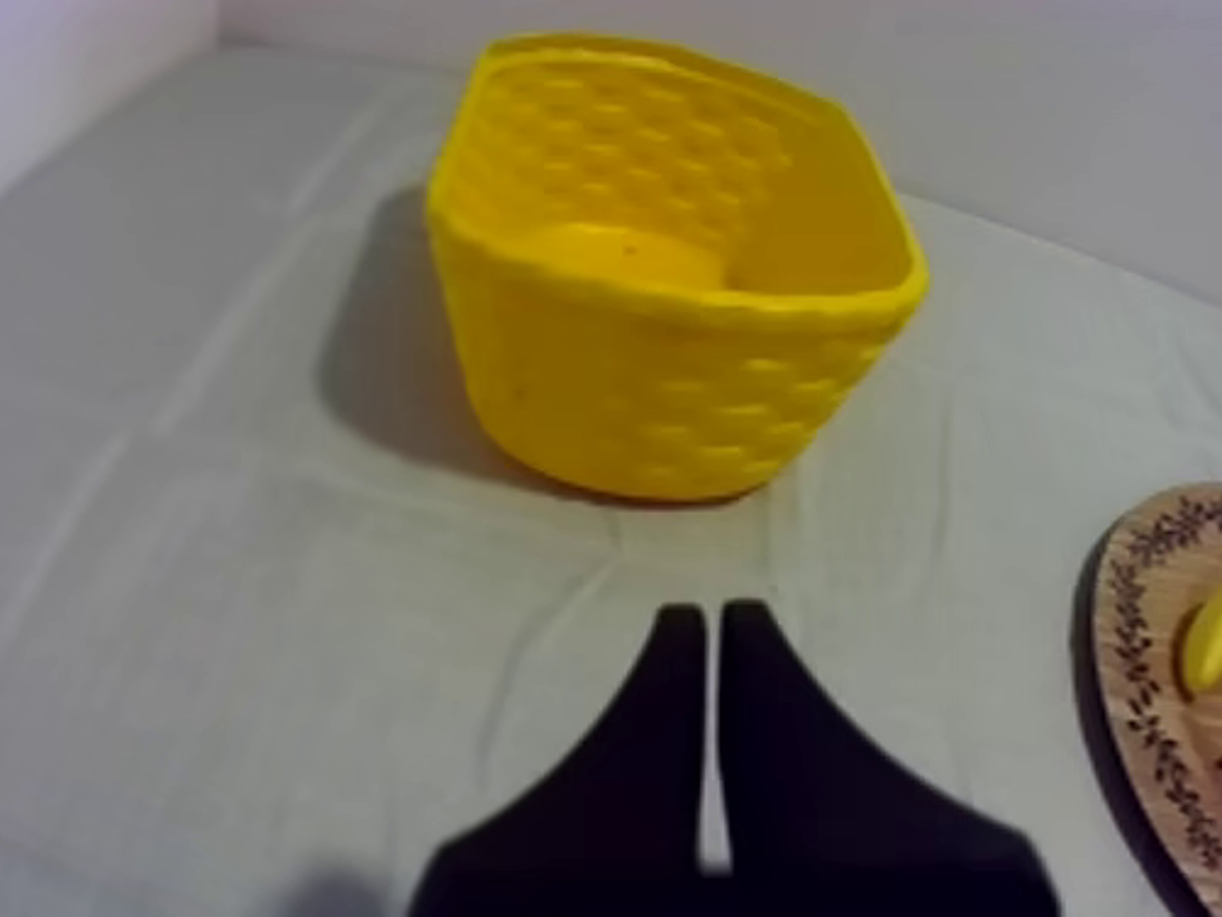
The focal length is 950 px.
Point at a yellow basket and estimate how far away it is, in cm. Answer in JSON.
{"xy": [679, 257], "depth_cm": 51.8}
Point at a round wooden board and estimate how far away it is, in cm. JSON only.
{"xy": [1203, 532], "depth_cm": 45.8}
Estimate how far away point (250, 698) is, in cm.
28.0
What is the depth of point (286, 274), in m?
0.444
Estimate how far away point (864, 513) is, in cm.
42.0
